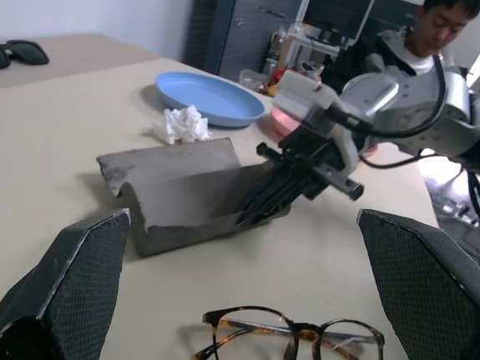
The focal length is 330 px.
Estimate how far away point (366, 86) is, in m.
0.308
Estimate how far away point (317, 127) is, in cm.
26.8
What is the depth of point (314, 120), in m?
0.262
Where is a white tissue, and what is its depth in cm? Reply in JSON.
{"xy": [184, 124], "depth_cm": 43.7}
